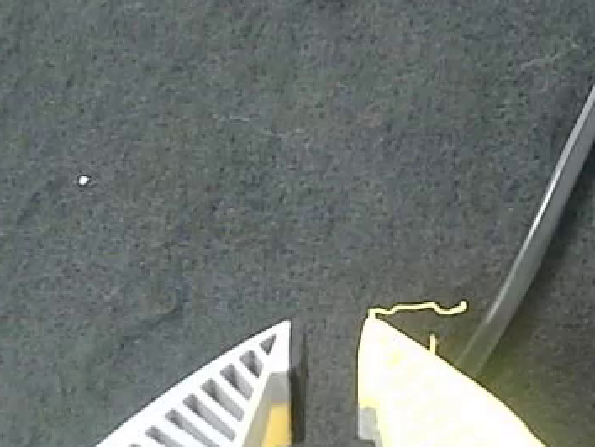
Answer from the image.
In terms of depth, which comes first from the camera: the point at (563, 229) or the point at (185, 251)?
Answer: The point at (563, 229)
Camera distance of the point at (150, 370) (inches)?
Answer: Roughly 6.3 in
Please report the distance between the lens and the point at (256, 78). Answer in inches.
Answer: Roughly 6.5 in
